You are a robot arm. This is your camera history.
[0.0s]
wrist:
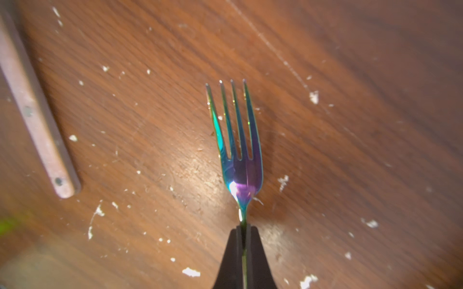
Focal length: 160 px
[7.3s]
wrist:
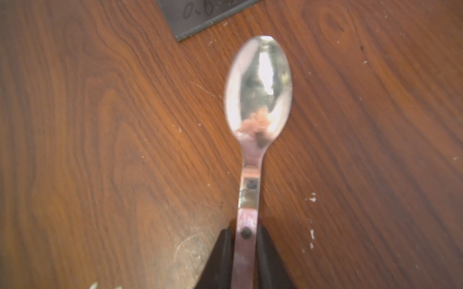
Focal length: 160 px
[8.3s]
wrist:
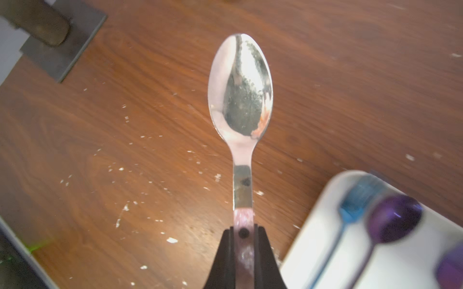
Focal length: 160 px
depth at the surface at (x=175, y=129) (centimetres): 24.0
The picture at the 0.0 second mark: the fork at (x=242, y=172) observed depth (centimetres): 9.4
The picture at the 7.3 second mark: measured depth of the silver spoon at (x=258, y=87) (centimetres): 9.0
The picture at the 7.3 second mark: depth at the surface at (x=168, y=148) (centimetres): 11.3
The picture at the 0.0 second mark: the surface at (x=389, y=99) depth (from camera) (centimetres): 8.7
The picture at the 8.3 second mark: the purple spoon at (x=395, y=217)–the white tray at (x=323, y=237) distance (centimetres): 6.9
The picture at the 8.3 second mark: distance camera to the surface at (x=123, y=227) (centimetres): 23.0
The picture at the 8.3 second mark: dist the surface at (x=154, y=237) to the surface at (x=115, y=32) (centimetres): 33.9
